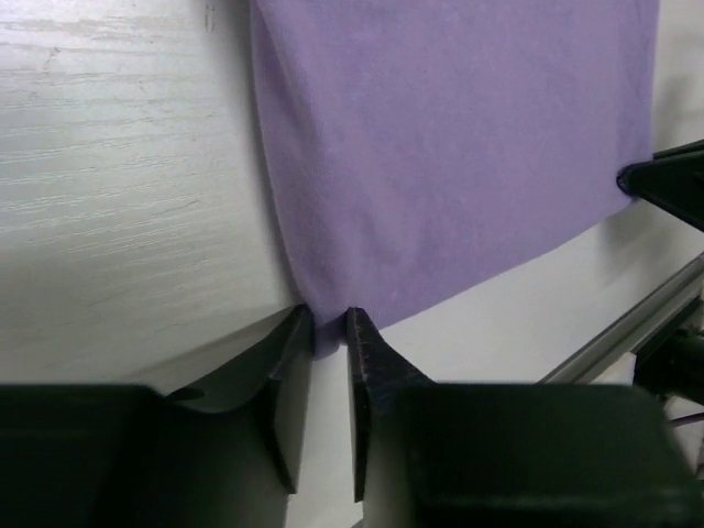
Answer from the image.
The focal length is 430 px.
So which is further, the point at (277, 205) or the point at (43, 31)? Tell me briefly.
Probably the point at (277, 205).
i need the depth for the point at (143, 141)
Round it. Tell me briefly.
0.11 meters, roughly.
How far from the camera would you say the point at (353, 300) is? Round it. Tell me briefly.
Somewhere near 0.16 meters.
